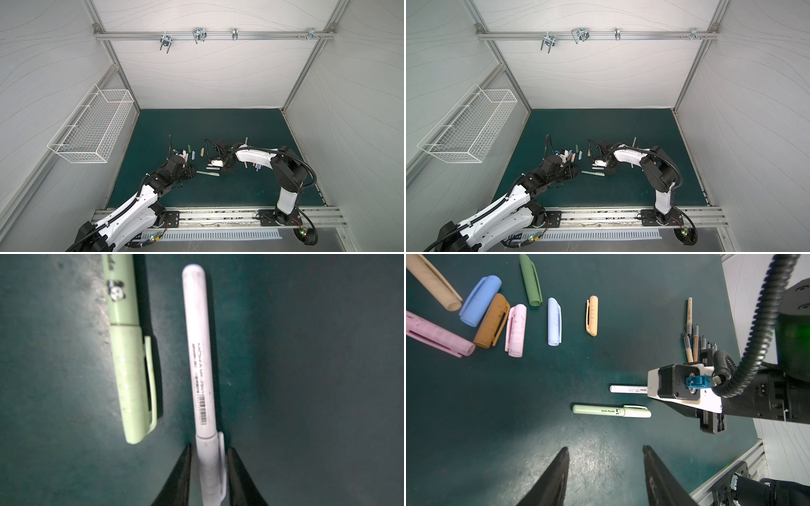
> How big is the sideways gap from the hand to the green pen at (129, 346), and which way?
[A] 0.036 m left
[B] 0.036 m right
A
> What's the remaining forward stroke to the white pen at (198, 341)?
0.006 m
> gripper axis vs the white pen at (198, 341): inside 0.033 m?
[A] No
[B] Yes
A
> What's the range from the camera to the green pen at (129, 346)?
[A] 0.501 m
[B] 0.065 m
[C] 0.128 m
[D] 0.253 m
B
